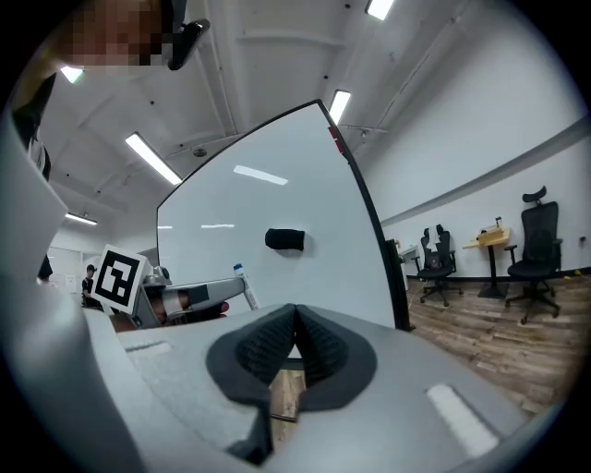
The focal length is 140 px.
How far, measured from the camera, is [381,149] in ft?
8.22

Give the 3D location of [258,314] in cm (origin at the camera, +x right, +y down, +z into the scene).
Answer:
(-2.7, 5.6, 8.7)

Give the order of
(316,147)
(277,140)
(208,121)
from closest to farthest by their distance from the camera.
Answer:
(316,147), (277,140), (208,121)

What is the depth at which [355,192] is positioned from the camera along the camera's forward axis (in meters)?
0.36

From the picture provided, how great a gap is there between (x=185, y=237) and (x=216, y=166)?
38.8 cm

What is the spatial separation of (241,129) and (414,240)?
153.80 inches

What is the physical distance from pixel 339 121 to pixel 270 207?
8.342 feet

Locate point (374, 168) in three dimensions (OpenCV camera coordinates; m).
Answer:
(1.857, -1.585, 2.898)

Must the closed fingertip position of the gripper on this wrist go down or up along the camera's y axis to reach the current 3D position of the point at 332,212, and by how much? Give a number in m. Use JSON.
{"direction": "up", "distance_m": 0.114}

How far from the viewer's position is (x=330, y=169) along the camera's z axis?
39.2 centimetres

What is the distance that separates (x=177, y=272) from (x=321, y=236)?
78.0cm

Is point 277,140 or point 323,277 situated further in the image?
point 277,140

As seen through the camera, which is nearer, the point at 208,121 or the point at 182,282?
the point at 182,282

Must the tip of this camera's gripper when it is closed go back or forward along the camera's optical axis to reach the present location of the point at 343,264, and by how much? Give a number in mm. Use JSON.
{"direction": "forward", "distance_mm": 254}

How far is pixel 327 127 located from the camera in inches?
15.94

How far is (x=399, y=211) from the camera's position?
97.86 inches

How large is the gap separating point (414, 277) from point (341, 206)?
311.5 cm

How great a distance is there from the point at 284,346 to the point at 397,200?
326.6 centimetres

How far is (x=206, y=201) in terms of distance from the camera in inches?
21.96

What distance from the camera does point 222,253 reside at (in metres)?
0.50

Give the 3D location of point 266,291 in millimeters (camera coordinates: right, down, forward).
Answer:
(-98, 183, 425)

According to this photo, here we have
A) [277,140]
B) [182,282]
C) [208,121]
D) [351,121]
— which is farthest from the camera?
[351,121]

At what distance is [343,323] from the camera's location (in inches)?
2.82

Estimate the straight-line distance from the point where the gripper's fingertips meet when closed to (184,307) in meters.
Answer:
0.13

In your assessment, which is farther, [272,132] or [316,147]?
[272,132]

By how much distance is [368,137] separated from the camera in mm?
2340

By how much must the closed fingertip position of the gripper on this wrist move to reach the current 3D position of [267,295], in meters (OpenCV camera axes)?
(-0.088, 0.142, 0.316)
